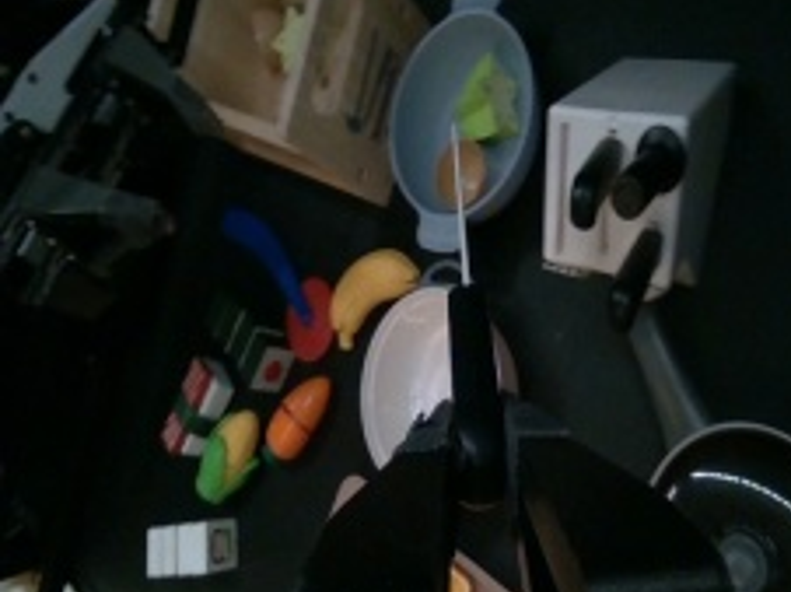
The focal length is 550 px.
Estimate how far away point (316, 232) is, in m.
0.557
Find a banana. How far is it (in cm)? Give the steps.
Pixel: (376, 278)
Endpoints: (334, 320), (405, 253)
Size in pixels = √((405 − 334)² + (320 − 253)²) = 98 px
Real size ≈ 8.2 cm
Depth = focal length × real size / size in pixels = 550 × 8.2 / 98 = 46.0 cm
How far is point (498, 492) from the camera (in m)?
0.125
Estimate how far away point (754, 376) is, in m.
0.362
